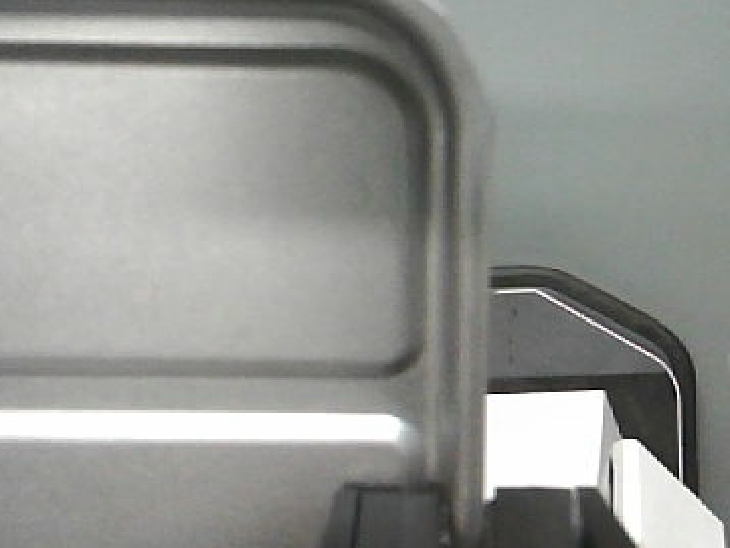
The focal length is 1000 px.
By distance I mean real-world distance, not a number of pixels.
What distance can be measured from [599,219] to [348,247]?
92.3 cm

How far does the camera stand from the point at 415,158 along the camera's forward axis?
12.5cm

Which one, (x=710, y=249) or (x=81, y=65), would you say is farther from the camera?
(x=710, y=249)

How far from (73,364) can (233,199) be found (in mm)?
34

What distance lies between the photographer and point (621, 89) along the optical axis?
2.980ft

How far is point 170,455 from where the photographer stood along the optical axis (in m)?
0.14

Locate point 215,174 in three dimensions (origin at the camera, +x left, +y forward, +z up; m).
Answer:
(0.019, 0.131, 0.013)

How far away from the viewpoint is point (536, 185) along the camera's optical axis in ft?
3.60

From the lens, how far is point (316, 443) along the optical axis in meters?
0.14

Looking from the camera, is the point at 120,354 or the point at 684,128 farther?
the point at 684,128

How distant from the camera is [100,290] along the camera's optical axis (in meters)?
0.14

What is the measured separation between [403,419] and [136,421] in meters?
0.04

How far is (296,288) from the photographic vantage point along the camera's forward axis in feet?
0.44

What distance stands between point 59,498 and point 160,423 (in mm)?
19

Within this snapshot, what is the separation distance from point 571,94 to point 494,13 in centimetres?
18.9

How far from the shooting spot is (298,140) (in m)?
0.13

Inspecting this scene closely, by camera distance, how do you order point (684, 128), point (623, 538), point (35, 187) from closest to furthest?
point (623, 538)
point (35, 187)
point (684, 128)

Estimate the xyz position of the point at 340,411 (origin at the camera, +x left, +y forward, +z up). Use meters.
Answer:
(0.003, 0.134, -0.018)

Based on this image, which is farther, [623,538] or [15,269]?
[15,269]

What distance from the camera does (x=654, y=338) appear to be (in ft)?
3.05

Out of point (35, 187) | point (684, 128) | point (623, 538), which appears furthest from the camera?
point (684, 128)

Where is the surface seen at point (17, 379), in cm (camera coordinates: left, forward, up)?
(4.8, 14.4, -1.5)

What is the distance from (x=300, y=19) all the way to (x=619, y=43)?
0.85 meters
